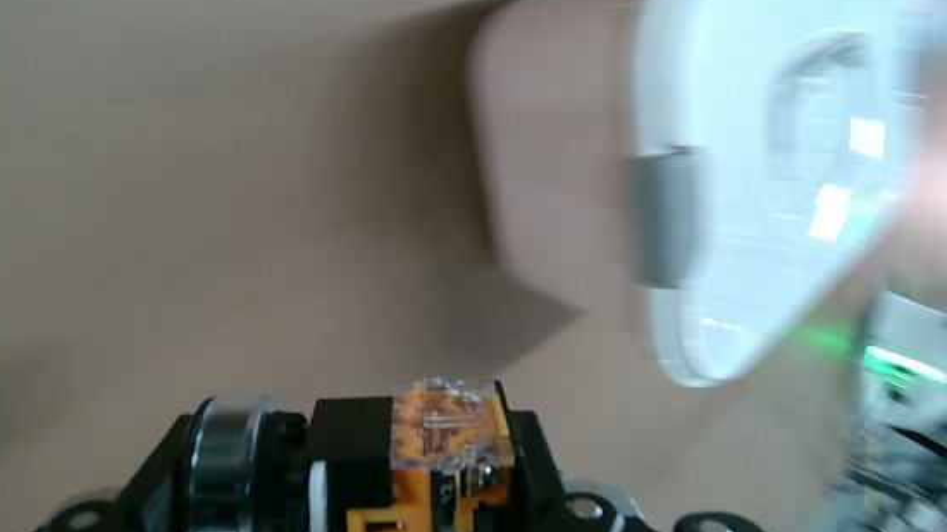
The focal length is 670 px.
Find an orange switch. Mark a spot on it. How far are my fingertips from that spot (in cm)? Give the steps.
Where the fingertips would meet: at (359, 440), depth ≈ 16.4 cm
Orange switch: at (441, 467), depth ≈ 12.0 cm
Ahead = object depth − fingertip depth = 12.0 − 16.4 = -4.4 cm
Right of the fingertips ≈ 1.8 cm
Down from the fingertips ≈ -1.2 cm
Straight-line distance = √(ahead² + right² + down²) = √((-4.4)² + 1.8² + (-1.2)²) = 4.9 cm
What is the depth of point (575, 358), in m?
0.54
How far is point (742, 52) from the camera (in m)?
0.33
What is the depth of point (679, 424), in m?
0.67
